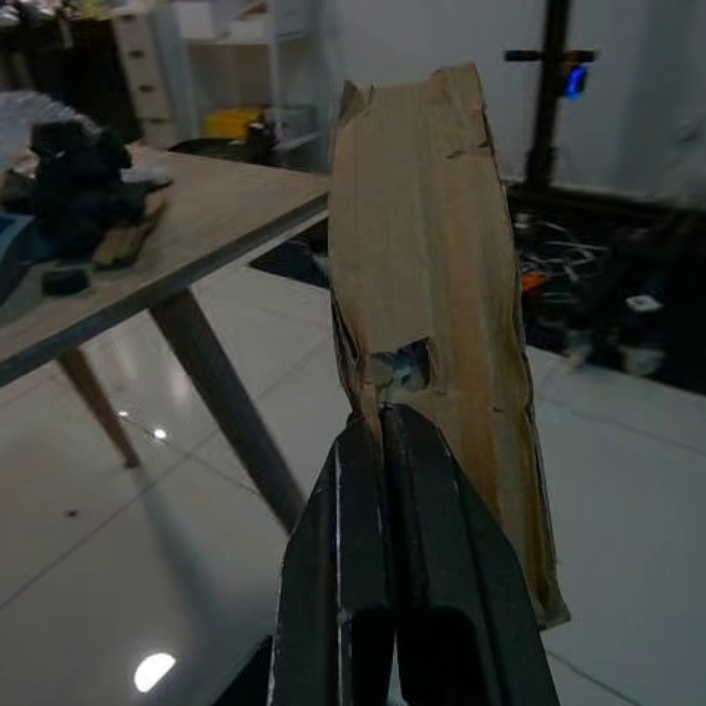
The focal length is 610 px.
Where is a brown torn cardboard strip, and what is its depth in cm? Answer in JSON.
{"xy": [424, 266], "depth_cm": 13.6}
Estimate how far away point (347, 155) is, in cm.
15.2
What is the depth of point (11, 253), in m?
0.404
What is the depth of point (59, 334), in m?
0.361
